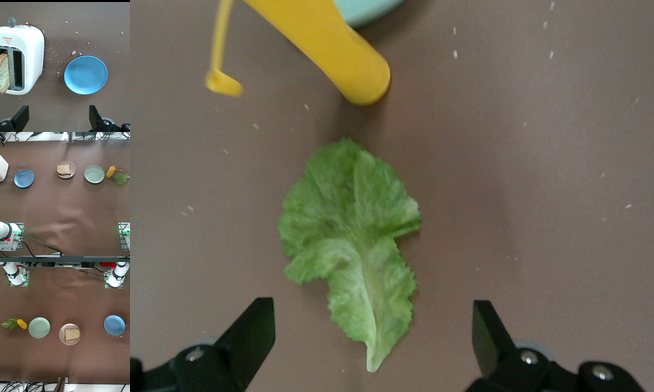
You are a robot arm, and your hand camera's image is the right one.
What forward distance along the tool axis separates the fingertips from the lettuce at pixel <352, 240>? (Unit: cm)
8.7 centimetres.
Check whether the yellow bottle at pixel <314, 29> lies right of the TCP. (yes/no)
No.
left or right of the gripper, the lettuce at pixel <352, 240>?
Left.
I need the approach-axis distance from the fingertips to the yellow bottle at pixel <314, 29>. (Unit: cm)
5.6 centimetres.
